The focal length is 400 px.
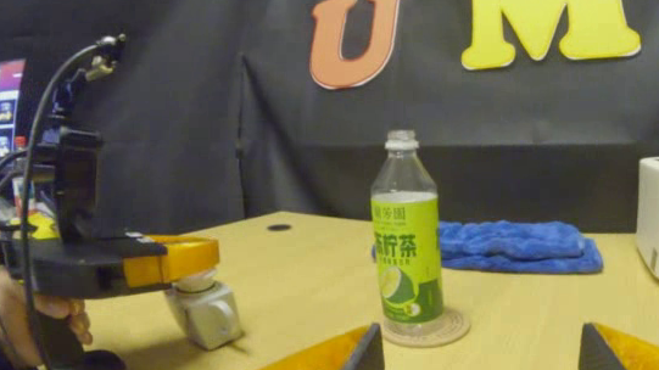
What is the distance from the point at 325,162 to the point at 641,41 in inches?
30.88

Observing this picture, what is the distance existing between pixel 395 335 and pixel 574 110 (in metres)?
0.516

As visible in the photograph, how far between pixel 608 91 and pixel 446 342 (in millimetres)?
528

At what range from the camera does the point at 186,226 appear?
1.171 meters

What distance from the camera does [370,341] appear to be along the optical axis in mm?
139

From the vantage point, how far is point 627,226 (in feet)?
1.711

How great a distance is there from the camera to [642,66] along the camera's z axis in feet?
1.490

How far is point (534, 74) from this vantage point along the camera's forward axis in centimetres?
61.1

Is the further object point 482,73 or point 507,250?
point 482,73

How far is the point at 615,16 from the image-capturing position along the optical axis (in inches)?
18.84

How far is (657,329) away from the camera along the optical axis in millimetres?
244

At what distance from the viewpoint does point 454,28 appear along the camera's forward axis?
735mm

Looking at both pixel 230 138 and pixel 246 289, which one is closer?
pixel 246 289

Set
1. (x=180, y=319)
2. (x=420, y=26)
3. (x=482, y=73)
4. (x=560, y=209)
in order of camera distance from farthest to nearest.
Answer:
(x=420, y=26) → (x=482, y=73) → (x=560, y=209) → (x=180, y=319)

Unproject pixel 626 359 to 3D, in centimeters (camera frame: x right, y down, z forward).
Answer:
(8.7, 6.9, 8.7)

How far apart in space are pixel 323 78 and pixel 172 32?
1.952 ft

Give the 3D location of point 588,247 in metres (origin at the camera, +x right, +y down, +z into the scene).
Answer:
(0.344, 0.106, 0.440)

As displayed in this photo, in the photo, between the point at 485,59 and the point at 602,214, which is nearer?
the point at 602,214

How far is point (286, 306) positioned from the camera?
46.1 cm

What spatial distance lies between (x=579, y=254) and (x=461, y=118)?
0.403m

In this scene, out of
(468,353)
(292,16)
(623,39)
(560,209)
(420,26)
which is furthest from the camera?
(292,16)

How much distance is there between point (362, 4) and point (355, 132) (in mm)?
385

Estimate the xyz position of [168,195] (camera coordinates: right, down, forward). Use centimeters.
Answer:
(-51.3, 4.3, 114.8)
